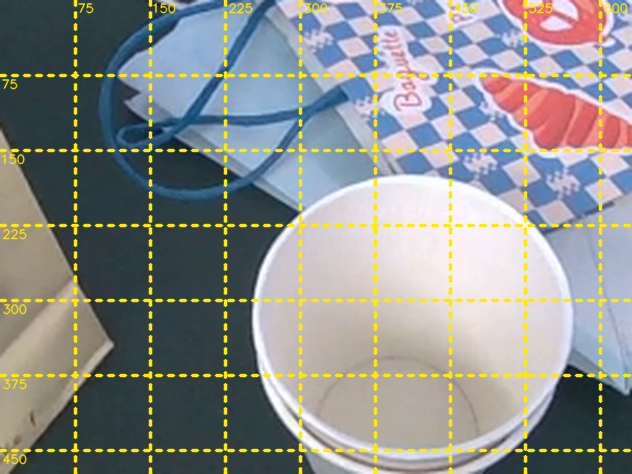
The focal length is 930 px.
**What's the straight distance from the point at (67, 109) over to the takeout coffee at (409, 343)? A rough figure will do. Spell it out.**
Twenty-two centimetres

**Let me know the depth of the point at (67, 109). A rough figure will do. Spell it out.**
Forty-five centimetres

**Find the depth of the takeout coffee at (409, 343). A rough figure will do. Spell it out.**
Thirty-four centimetres

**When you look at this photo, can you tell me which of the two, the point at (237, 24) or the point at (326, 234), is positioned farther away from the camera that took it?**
The point at (237, 24)

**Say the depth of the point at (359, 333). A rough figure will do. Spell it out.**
Thirty-three centimetres

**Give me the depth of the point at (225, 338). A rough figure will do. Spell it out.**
Thirty-nine centimetres

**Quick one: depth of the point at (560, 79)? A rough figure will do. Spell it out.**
Forty centimetres

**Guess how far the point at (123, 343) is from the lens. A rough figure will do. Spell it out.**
Thirty-nine centimetres

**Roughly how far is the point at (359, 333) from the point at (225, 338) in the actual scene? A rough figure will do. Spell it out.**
Eight centimetres

